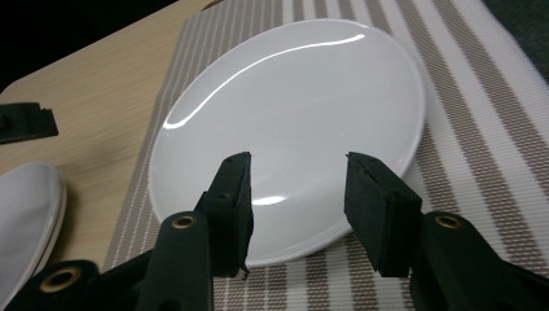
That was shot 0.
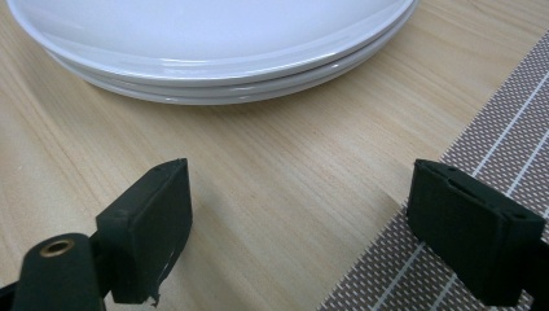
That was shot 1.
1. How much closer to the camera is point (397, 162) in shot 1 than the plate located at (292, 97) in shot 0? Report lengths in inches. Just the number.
4.4
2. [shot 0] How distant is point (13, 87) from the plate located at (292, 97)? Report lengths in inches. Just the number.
26.3
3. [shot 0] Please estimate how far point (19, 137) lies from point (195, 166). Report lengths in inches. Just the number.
4.8
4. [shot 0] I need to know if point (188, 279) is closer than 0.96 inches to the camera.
no
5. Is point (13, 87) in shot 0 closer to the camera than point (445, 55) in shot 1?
no
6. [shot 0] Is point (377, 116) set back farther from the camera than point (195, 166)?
no
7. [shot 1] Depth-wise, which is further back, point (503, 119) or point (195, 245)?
point (503, 119)
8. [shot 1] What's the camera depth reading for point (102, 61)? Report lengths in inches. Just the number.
4.1
